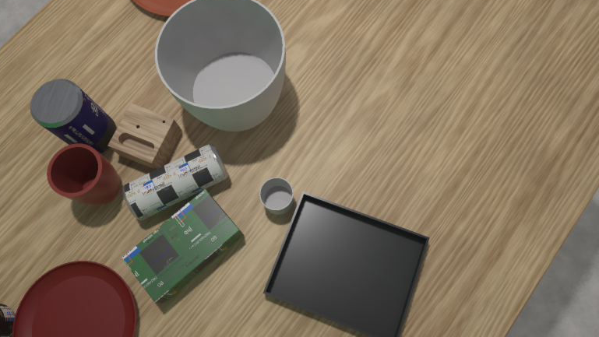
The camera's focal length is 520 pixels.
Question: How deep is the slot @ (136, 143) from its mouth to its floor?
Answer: 1.6 centimeters

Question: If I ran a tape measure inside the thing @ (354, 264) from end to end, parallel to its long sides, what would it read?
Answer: 17.0 centimeters

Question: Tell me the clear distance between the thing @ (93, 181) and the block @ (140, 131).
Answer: 1.6 centimeters

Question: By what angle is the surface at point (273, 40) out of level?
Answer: 83°

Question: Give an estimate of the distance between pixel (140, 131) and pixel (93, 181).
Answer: 9.8 centimeters

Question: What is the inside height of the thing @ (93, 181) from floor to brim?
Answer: 7.9 centimeters

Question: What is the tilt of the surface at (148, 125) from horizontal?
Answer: 0°

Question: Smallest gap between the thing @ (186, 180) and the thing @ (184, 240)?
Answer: 0.6 centimeters

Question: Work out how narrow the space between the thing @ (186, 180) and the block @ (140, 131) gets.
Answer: 0.6 centimeters

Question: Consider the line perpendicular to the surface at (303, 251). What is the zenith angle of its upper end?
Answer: 0°

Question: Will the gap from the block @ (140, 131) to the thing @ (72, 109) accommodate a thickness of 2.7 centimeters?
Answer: No

